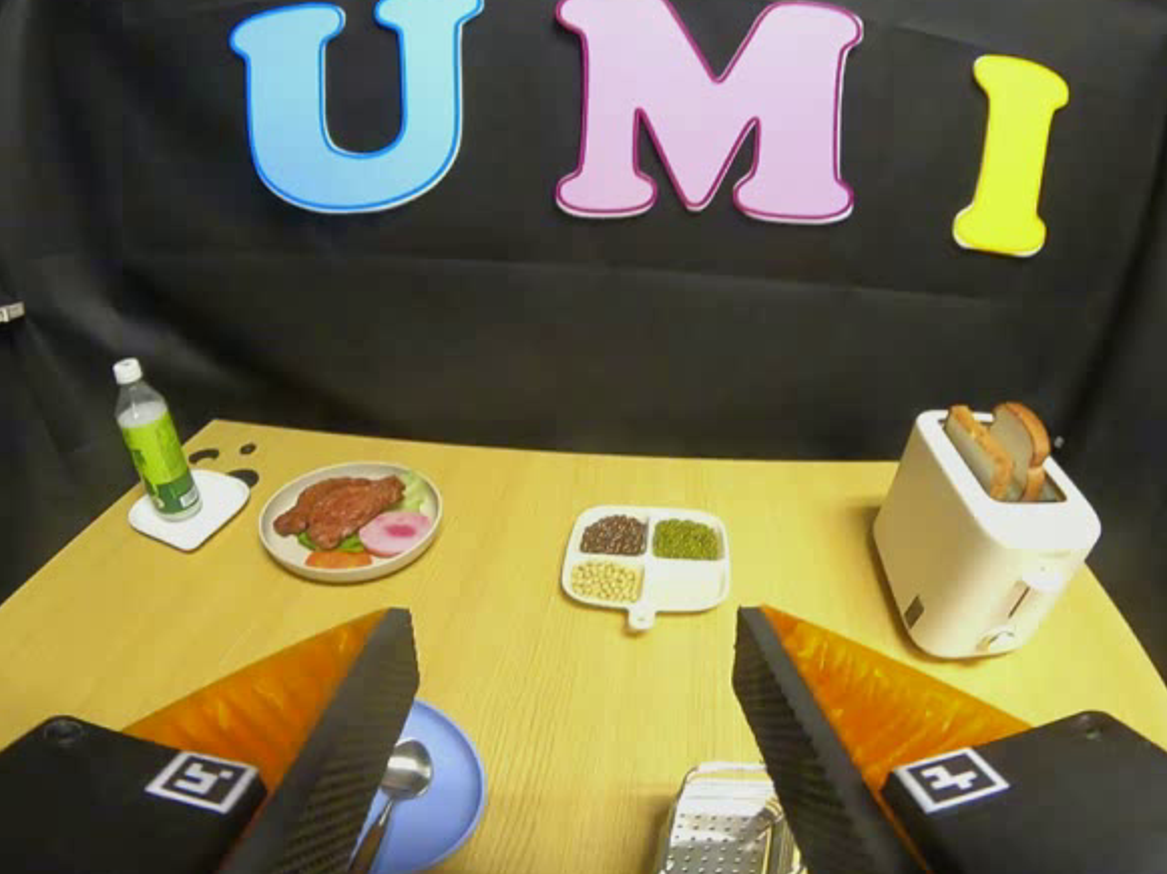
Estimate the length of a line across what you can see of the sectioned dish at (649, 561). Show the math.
Real size ≈ 16.1 cm
Edges: (561, 568), (730, 568)
Size in the image = 730 − 561 = 169 px
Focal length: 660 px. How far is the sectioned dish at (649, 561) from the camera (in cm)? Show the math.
Distance = focal length × real size ÷ size in the image = 660 × 16.1 ÷ 169 = 62.9 cm
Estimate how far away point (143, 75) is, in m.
0.670
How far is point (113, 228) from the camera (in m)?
0.765
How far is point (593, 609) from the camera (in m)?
0.555
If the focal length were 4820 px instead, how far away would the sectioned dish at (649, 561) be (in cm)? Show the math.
Distance = focal length × real size ÷ size in the image = 4820 × 16.1 ÷ 169 = 459.2 cm
